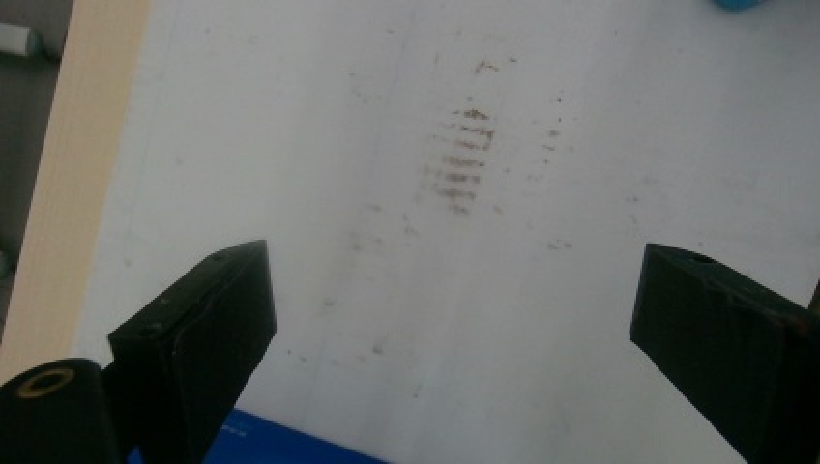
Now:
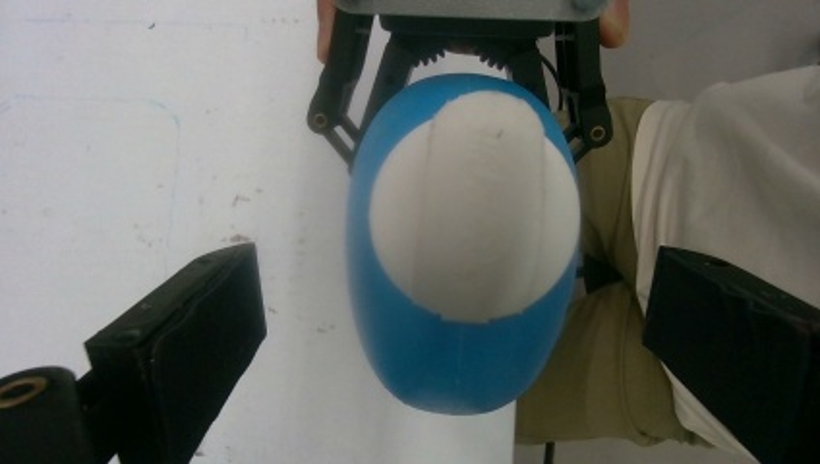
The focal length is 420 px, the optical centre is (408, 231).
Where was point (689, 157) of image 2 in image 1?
out of view
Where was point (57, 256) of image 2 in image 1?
[256, 92]
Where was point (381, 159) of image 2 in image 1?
moved
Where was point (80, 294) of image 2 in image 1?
[275, 142]
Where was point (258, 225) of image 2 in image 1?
[502, 103]
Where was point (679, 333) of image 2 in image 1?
on the gripper
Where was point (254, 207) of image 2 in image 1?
[501, 80]
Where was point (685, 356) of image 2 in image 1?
on the gripper
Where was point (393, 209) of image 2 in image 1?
moved
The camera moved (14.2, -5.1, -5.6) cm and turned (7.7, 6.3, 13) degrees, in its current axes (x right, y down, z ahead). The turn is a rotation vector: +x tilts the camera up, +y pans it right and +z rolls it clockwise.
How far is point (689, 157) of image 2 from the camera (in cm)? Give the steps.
Match in image 1: out of view, so can't triangulate
Estimated depth ≈ 40.7 cm
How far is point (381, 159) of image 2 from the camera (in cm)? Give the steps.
Match in image 1: it moved, so can't triangulate
Estimated depth ≈ 8.0 cm
